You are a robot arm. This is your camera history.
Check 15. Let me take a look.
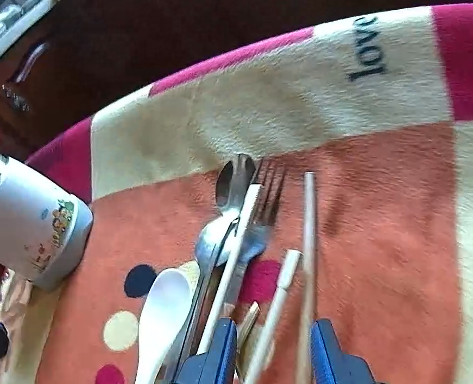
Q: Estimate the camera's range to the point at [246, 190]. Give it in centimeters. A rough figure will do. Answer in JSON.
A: {"answer_cm": 22}
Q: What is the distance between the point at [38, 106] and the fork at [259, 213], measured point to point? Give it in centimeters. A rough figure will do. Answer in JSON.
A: {"answer_cm": 96}
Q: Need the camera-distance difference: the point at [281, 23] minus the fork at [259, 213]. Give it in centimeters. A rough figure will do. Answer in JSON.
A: {"answer_cm": 66}
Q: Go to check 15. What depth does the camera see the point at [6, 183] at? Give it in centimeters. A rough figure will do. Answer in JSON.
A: {"answer_cm": 25}
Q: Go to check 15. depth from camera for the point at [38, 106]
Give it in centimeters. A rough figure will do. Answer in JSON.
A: {"answer_cm": 88}
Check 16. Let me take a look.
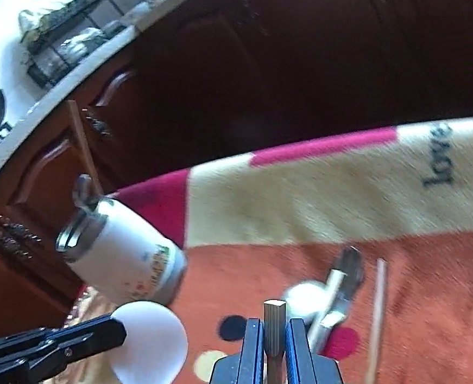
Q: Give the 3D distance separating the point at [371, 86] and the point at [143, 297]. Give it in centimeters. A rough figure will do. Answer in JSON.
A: {"answer_cm": 86}
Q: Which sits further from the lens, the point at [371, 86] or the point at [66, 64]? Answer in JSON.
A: {"answer": "point at [66, 64]"}
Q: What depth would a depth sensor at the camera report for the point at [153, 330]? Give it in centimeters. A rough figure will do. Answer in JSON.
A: {"answer_cm": 19}
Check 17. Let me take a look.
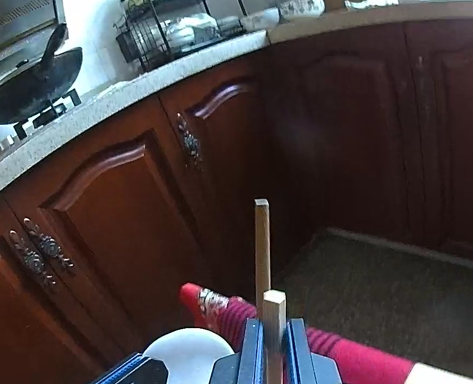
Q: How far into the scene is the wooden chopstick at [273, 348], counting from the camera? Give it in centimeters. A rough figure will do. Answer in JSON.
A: {"answer_cm": 11}
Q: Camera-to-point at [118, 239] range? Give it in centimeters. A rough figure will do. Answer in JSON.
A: {"answer_cm": 70}
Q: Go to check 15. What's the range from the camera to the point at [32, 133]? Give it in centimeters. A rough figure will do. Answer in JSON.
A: {"answer_cm": 86}
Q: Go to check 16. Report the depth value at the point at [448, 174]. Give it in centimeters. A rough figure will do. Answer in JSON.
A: {"answer_cm": 22}
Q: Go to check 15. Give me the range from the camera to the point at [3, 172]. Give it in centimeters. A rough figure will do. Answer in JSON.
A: {"answer_cm": 25}
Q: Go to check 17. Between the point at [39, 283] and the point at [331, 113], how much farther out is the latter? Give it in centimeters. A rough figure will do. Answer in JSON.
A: {"answer_cm": 32}
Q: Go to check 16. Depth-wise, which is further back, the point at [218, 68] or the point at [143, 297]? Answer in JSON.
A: {"answer": "point at [218, 68]"}
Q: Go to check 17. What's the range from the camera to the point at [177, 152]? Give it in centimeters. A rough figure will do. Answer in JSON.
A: {"answer_cm": 78}
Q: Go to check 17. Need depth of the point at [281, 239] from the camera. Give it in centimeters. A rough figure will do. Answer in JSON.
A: {"answer_cm": 107}
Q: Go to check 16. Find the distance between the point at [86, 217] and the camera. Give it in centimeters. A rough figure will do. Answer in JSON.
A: {"answer_cm": 33}
